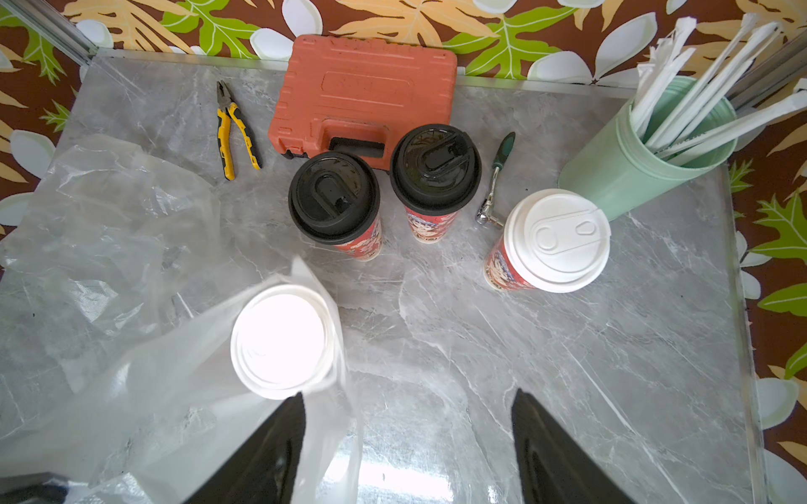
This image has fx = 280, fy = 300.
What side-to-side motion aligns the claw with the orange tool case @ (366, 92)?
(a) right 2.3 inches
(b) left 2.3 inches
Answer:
b
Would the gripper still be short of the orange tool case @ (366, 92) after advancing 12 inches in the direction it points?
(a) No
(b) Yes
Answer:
b
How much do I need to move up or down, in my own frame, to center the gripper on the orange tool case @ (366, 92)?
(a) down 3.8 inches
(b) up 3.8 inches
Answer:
b
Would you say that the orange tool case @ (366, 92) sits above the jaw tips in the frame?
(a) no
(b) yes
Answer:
b
